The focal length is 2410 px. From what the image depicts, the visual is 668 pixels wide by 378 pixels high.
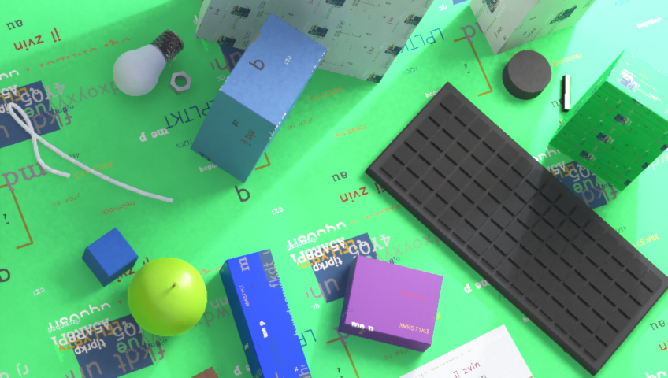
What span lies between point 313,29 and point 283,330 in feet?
0.96

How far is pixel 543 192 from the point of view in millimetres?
2390

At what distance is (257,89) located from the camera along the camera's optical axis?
219.7 cm

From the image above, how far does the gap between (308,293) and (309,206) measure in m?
0.09

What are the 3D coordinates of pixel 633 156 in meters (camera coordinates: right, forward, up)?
(0.293, 2.353, 0.032)

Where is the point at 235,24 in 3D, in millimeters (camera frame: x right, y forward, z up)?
(-96, 2333, 159)

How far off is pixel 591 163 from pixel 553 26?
147mm

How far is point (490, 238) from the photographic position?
2362 mm

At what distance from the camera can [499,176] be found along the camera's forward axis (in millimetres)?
2389

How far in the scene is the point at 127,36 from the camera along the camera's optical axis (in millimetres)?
2363

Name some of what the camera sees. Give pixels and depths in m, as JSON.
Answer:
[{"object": "cube", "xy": [109, 257], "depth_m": 2.251}]

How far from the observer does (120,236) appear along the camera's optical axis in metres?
2.26

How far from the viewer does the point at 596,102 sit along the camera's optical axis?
230.5 centimetres

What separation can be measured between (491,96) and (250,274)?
334 millimetres

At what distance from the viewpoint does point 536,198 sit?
238.7 cm
